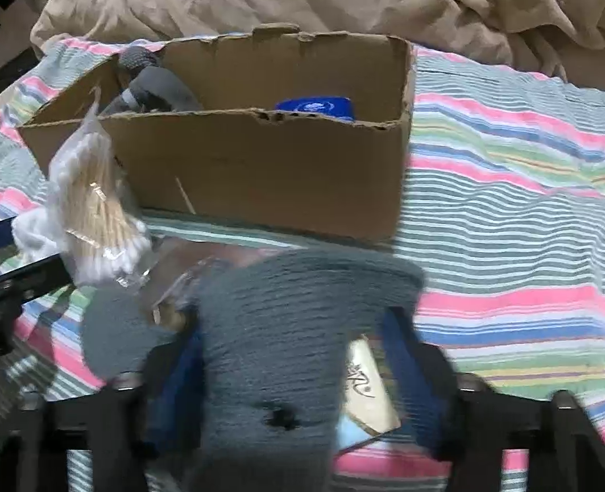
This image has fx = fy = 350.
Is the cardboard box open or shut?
Open
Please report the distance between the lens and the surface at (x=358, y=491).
11.6 cm
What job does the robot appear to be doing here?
Sorting items into a box
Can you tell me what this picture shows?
A gripper holds a grey knitted item over a striped cloth, near a cardboard box and a clear bag of cotton swabs.
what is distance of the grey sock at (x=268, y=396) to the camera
10.3 cm
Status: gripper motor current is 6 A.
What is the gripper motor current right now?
The gripper motor current is 6 A.
